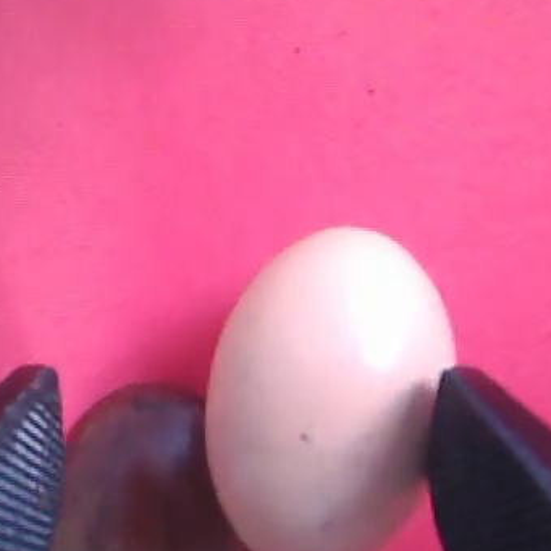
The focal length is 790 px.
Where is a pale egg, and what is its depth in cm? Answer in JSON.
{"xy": [335, 348], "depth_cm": 11.6}
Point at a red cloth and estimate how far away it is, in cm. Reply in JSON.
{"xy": [50, 84], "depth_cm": 17.2}
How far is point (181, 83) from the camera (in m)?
0.168
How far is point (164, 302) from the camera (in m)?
0.164
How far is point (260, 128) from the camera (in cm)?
16.4
